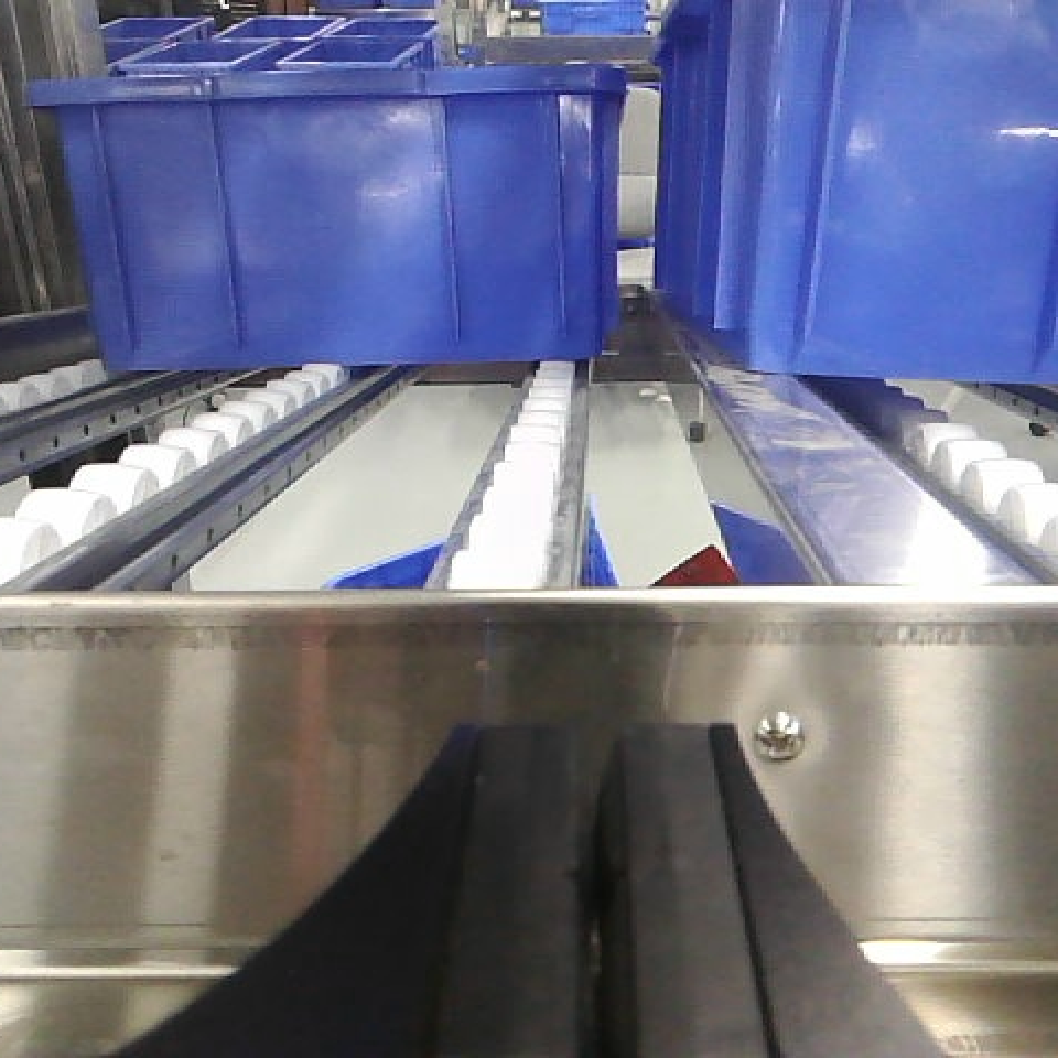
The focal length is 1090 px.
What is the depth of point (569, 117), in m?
0.615
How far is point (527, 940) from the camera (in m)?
0.078
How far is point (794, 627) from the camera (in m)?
0.191
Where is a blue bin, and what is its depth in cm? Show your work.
Pixel: (289, 219)
Edges: (79, 224), (614, 211)
Size in pixels = sqrt((614 - 79)^2 + (224 - 211)^2) = 535 px
Physical size: about 32.4 cm
Depth = focal length * physical size / size in pixels = 1090 * 32.4 / 535 = 66.0 cm
